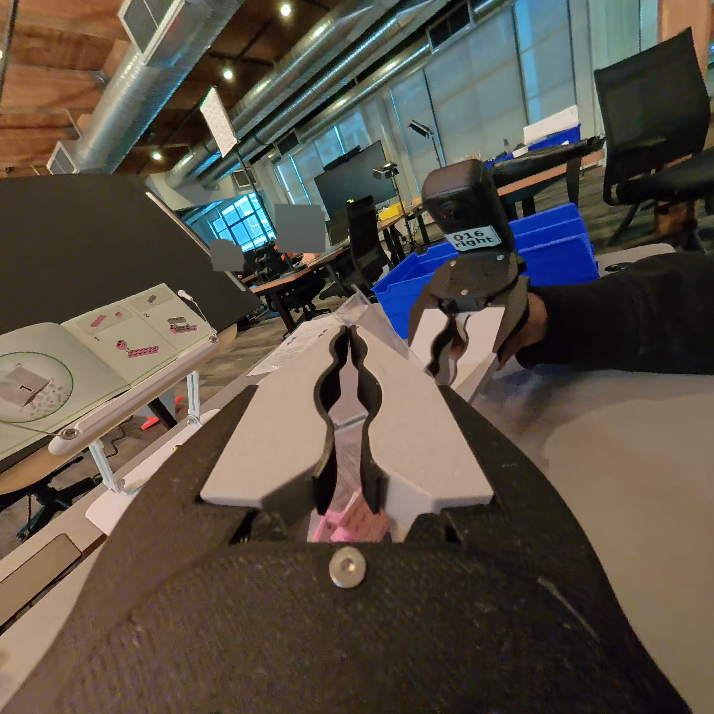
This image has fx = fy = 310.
### Give me the range from the camera to the blue bin at (551, 248). Measure in millimeters. A rough figure will do.
362 mm

### Any idea how far the instruction booklet at (105, 347) is from pixel (583, 371)? Measure in millimeters. A rough figure will do.
521 mm

### Please report the distance between the lens and the instruction booklet at (105, 347). Measure in millimeters. A rough figure will do.
355 mm

